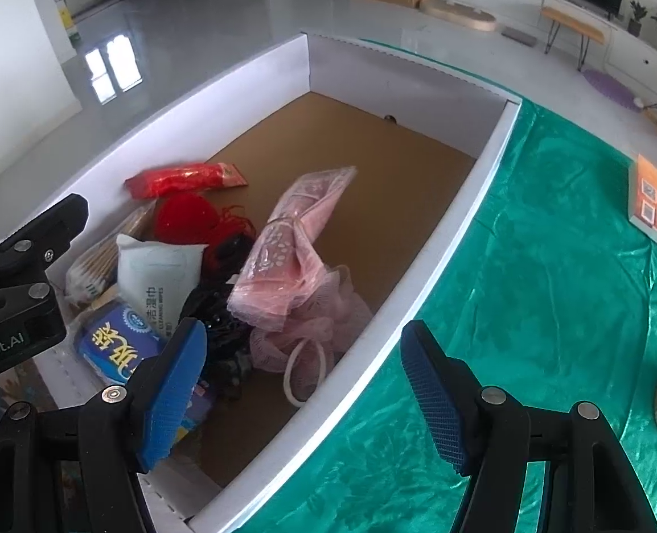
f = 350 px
From the viewpoint of this photo, the spot at x=138, y=298 is 26 centimeters away.
The distance of the spot at x=423, y=516 from the spot at x=454, y=112 is about 39 centimeters.
Between the spot at x=254, y=51 and the spot at x=325, y=181, the one that comes first in depth is the spot at x=325, y=181.
Measured from the camera, the farther of the spot at x=423, y=516 and the spot at x=250, y=63 is the spot at x=250, y=63.
